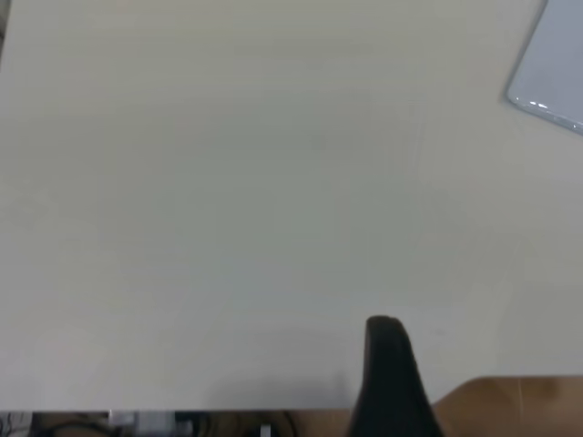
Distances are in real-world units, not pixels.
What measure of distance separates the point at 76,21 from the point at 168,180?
191 millimetres

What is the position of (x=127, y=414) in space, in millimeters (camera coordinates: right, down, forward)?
(-141, 157, 466)

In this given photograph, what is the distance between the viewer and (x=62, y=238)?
491 millimetres

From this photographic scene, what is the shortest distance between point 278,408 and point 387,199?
0.201 metres

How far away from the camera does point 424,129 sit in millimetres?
512

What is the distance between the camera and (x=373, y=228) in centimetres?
48.9

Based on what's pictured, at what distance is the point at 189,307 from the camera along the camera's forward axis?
1.554 ft

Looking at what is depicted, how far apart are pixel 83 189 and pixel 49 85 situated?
112mm

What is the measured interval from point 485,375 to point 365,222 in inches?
6.26

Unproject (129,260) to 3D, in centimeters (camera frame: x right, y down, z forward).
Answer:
(-14.5, 3.1, 48.5)

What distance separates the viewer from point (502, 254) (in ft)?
1.583

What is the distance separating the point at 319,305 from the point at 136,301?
0.510ft

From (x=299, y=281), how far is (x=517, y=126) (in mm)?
244

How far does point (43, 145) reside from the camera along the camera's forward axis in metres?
0.514

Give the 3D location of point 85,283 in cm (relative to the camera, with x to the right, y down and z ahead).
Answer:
(-18.2, 5.0, 48.0)

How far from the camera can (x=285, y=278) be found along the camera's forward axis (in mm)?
479

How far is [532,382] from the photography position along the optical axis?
0.471 metres

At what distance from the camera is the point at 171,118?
518 mm
